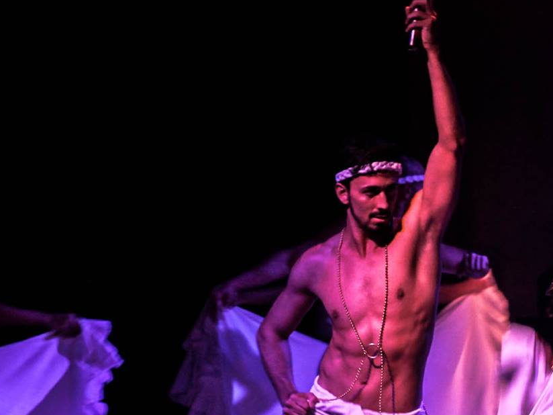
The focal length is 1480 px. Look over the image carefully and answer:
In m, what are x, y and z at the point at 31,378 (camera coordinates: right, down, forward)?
(-1.04, 0.73, 6.39)

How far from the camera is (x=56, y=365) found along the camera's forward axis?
6472 millimetres

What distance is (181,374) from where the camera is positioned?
672 centimetres

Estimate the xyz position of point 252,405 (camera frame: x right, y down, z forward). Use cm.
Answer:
(-11, 89, 667)

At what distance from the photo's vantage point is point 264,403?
6.69 m

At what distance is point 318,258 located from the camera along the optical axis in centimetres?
534

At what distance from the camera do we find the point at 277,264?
22.0ft

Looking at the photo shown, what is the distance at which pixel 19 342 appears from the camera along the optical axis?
662 centimetres

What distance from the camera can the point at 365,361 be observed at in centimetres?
511

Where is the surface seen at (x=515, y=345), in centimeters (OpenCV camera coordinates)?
(98, 56, 600)

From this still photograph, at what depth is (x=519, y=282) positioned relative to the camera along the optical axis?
9.90 meters

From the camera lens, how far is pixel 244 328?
668cm
